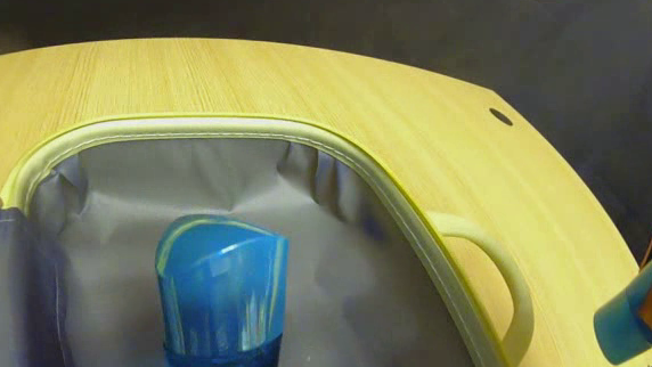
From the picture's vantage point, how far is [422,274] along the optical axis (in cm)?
20.4

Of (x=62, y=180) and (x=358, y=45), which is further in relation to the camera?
(x=358, y=45)

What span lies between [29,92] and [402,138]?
45.7 cm

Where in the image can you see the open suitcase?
(285, 295)

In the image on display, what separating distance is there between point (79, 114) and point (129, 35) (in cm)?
22.5

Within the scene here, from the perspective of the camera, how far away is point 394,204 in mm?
227

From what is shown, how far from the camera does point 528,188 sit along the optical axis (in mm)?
523

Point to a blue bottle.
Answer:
(222,341)

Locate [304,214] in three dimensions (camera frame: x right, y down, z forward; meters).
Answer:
(-0.015, 0.026, 0.265)

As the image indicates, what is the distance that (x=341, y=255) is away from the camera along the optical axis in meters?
0.24

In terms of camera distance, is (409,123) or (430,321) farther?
(409,123)

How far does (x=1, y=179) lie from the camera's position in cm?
21.2

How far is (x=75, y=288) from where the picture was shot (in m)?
0.16

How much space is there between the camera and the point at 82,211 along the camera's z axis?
0.647 ft

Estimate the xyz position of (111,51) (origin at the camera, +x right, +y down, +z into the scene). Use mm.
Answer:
(-273, -226, 416)

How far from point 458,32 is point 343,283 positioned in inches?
24.86

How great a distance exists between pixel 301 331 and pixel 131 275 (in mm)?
111

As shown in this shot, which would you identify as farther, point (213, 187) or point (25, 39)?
point (25, 39)

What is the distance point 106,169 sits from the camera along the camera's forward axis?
20.2 cm
